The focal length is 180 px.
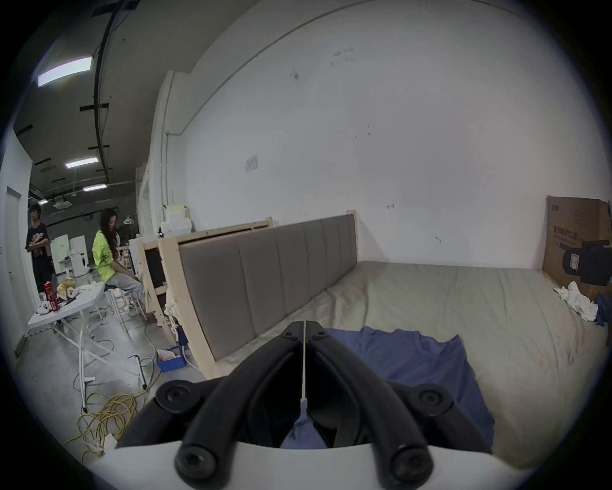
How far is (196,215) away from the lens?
3004 mm

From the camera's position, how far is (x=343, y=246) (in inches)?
42.64

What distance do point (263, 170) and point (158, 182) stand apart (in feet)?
10.155

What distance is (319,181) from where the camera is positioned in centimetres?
142.2

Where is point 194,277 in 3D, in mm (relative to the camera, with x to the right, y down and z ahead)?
(-280, 79, 397)

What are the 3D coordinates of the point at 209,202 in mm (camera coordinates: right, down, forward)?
(-1522, -694, 2564)

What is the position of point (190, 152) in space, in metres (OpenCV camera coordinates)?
(-2.279, -1.844, 2.808)

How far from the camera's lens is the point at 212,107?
2.167 metres

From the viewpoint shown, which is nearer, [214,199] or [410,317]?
[410,317]

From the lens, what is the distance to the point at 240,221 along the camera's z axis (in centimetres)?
215.4

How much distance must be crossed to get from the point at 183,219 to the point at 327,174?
292.3cm

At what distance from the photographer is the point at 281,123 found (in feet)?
4.912

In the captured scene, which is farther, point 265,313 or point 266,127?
point 266,127

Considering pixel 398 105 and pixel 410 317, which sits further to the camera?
pixel 398 105

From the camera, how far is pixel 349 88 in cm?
106.0

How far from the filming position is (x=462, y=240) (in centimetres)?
89.2

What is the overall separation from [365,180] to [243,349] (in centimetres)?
124.4

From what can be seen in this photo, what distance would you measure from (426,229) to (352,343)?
0.947 m

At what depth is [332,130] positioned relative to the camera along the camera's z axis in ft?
4.093

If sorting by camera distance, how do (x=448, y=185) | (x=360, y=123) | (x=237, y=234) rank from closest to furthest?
1. (x=237, y=234)
2. (x=448, y=185)
3. (x=360, y=123)

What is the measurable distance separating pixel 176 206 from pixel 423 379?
157.56 inches

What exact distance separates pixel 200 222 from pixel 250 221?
1549mm

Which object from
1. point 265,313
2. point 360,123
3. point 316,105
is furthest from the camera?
point 316,105
